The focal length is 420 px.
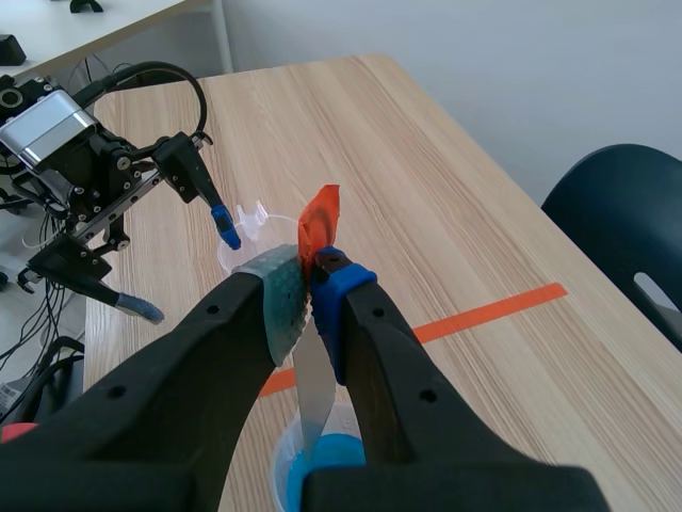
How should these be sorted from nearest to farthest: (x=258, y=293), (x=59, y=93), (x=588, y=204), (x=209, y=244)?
(x=258, y=293) → (x=59, y=93) → (x=209, y=244) → (x=588, y=204)

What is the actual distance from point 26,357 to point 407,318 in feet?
4.063

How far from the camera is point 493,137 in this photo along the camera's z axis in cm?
111.6

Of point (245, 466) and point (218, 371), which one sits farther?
point (245, 466)

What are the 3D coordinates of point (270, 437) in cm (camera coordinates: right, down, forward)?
(-7.2, 17.1, 38.5)

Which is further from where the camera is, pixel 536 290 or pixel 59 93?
pixel 536 290

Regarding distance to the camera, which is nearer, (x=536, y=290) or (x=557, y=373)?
(x=557, y=373)

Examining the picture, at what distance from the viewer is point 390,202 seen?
23.64 inches

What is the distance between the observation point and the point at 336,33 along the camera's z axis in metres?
1.141

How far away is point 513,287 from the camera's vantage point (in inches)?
19.82

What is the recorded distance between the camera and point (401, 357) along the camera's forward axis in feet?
0.247

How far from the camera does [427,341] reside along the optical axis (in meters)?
0.452

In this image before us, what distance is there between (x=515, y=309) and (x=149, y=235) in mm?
470

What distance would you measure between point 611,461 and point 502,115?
0.891 metres

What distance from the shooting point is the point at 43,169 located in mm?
233

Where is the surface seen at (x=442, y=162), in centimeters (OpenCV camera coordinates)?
(15.1, -14.5, 66.5)

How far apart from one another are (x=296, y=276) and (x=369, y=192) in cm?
50.5

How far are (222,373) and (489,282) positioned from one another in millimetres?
468

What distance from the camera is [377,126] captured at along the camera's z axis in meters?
0.727

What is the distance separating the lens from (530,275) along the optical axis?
51.5cm

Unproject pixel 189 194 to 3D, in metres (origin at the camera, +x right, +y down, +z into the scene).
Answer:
(-0.118, -0.044, 0.309)

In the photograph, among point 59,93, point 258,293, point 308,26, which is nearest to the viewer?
point 258,293

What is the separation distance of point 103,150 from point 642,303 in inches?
25.88
